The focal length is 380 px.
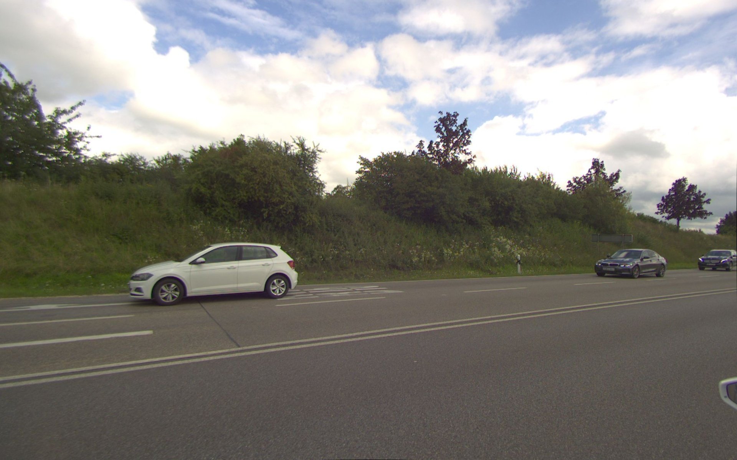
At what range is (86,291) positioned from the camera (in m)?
10.6

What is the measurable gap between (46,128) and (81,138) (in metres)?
1.98

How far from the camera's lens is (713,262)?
2786 cm

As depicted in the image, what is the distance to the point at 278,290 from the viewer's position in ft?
36.0

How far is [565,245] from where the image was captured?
29.2 metres

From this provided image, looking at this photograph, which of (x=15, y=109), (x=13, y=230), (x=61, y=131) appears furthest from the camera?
(x=61, y=131)

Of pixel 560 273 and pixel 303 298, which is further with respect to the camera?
pixel 560 273

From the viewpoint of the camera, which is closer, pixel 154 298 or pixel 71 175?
pixel 154 298

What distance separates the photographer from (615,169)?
3721cm

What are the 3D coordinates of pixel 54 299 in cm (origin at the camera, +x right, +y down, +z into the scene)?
(-749, 152, 893)

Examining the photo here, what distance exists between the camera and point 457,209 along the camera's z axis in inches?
942

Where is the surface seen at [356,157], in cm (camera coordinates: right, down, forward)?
(-104, -486, 2547)

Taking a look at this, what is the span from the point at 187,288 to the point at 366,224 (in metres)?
13.1

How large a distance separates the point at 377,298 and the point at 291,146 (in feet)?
41.9

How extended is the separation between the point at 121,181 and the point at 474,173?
22.4m

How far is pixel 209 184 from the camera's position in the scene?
17663 mm

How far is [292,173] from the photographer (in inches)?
734

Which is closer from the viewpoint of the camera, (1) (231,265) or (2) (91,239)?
(1) (231,265)

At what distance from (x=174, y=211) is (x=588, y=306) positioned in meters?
16.1

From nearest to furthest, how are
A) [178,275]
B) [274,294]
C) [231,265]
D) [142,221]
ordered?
[178,275] < [231,265] < [274,294] < [142,221]

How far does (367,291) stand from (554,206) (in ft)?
96.3

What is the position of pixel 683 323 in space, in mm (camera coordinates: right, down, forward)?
(5673, 1593, 6879)

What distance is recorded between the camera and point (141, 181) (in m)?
20.9
